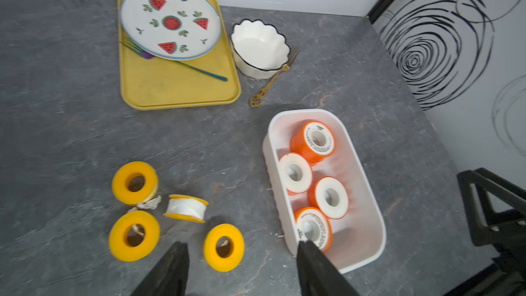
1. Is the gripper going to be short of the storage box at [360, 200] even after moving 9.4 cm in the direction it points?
Yep.
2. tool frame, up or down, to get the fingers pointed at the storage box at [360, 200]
It's down.
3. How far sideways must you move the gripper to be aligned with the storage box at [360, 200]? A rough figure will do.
Around 21 cm right.
